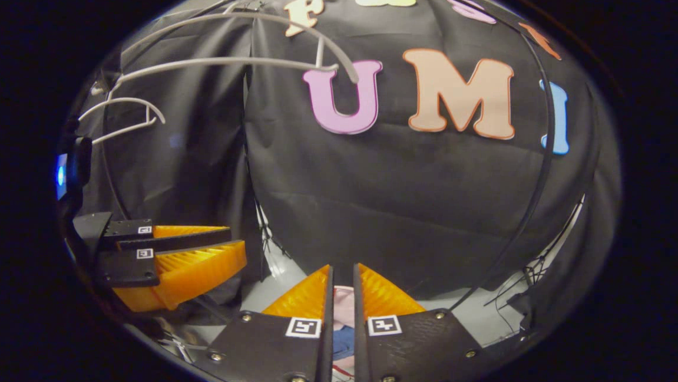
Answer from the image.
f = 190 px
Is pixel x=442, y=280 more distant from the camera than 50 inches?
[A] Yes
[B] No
[B]
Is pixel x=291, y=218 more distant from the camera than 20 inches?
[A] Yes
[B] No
[A]
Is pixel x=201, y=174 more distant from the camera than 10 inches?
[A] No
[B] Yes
[B]
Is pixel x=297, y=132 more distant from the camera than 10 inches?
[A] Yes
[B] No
[A]
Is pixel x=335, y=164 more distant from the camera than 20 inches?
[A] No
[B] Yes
[B]
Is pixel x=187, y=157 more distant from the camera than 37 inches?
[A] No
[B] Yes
[A]
